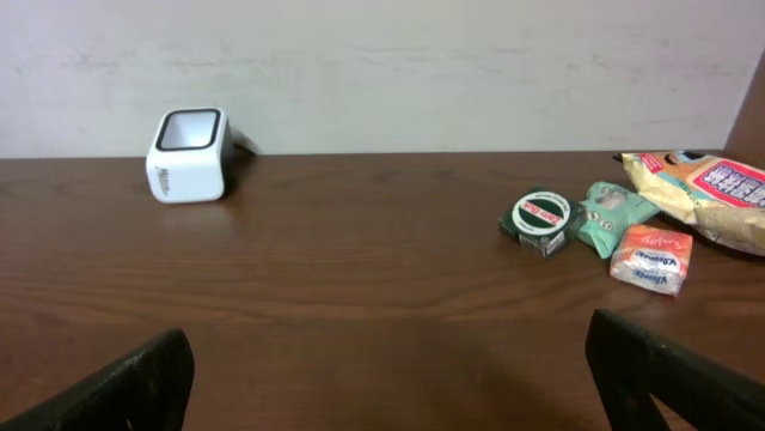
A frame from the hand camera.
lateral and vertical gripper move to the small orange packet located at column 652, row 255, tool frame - Right 24.1 cm; down 10.5 cm.
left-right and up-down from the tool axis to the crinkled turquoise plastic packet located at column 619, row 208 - Right 25.4 cm; down 9.4 cm.
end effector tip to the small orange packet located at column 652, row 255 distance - 34.7 cm.
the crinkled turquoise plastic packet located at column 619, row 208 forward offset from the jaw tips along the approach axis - 30.5 cm.
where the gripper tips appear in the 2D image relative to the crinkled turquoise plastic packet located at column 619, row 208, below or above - Below.
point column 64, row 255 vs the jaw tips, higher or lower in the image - Higher.
